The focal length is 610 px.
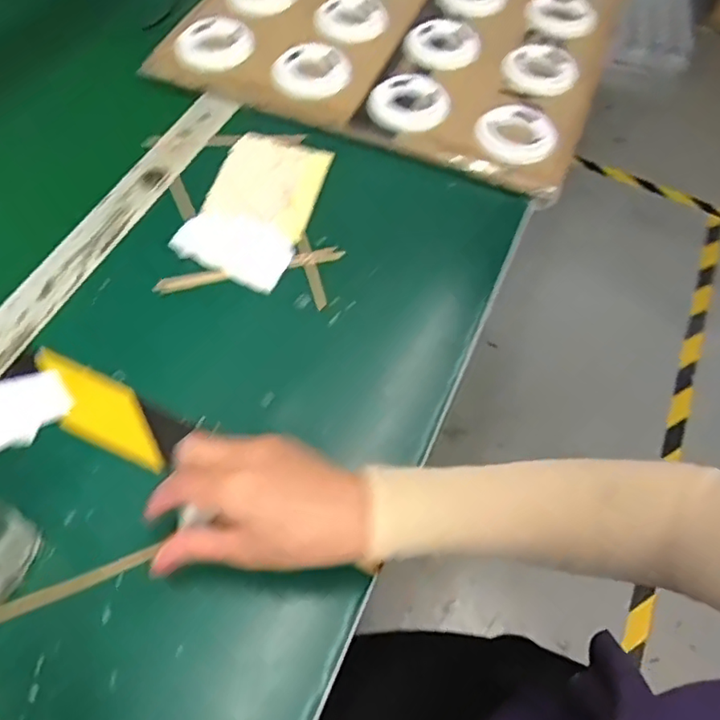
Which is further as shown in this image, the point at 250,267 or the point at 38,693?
the point at 250,267

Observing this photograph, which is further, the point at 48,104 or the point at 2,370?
the point at 48,104

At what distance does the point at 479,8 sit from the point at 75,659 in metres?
0.831

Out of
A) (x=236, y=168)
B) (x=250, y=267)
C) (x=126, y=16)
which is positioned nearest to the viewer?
(x=250, y=267)

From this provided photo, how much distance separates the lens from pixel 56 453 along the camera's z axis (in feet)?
1.376

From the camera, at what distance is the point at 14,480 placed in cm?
41.0

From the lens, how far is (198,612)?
377mm

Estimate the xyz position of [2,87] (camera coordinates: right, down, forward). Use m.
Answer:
(-0.530, -0.403, 0.907)

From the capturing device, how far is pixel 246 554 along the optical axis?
33.4 centimetres

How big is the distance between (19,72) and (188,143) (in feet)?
1.663

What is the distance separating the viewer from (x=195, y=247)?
0.510 m

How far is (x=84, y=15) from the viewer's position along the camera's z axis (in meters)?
0.878

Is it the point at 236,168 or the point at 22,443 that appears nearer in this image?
the point at 22,443

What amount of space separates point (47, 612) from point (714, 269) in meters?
1.886

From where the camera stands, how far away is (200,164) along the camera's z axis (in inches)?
22.58

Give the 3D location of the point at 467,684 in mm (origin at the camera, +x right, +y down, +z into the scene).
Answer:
(92, 278, 526)

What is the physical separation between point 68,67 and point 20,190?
0.670ft

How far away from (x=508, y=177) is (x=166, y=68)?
371mm

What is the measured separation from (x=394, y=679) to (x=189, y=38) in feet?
2.172

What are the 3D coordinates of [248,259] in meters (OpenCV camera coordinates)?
(-0.092, -0.083, 0.505)

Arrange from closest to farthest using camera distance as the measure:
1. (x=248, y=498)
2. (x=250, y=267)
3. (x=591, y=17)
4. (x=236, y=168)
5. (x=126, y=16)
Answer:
1. (x=248, y=498)
2. (x=250, y=267)
3. (x=236, y=168)
4. (x=591, y=17)
5. (x=126, y=16)

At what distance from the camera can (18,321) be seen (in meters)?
0.470

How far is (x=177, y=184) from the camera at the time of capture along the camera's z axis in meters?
0.550
